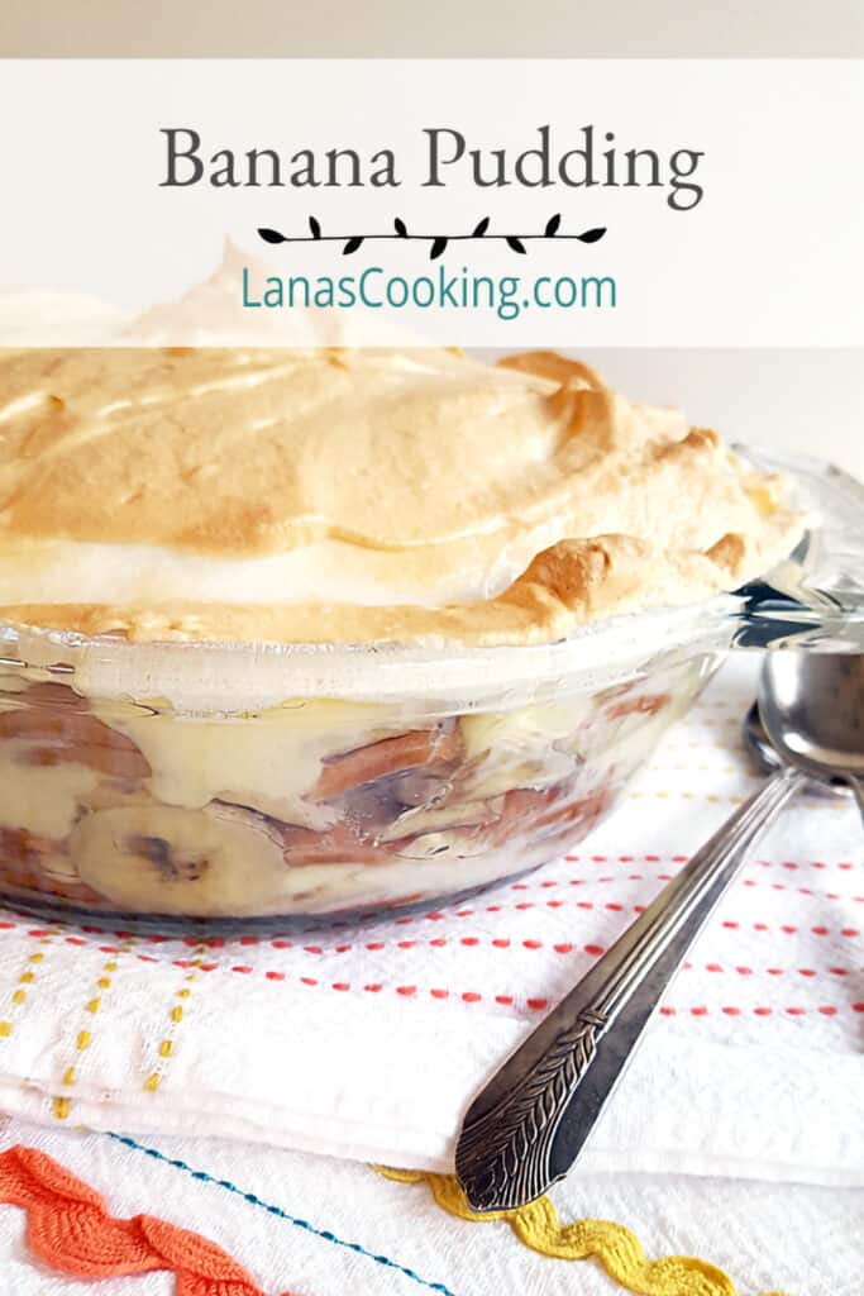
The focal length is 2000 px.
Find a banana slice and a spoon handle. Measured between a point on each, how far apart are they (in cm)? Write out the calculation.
Banana slice: pixel (178, 861), depth: about 29.4 cm
Spoon handle: pixel (596, 1027), depth: about 28.1 cm
Offset across the image: about 6.4 cm
Depth offset = 29.4 - 28.1 = 1.3 cm
Distance = sqrt(offset across the image^2 + depth offset^2) = sqrt(6.4^2 + 1.3^2) = 6.5 cm
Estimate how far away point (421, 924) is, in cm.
31.6
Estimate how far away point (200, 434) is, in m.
0.315
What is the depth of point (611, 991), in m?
0.287
